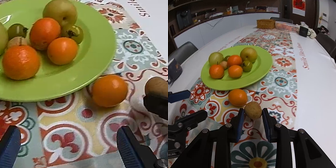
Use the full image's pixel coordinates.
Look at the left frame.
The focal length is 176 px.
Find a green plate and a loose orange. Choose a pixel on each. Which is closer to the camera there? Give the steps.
Green plate: pixel (88, 72), depth ≈ 18.7 cm
Loose orange: pixel (110, 89), depth ≈ 16.5 cm
Depths: 16.5 < 18.7
Closer: loose orange
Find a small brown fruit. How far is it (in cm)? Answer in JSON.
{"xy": [158, 87], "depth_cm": 14.9}
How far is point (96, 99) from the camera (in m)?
0.17
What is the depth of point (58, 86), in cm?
17.4
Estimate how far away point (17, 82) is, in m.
0.18
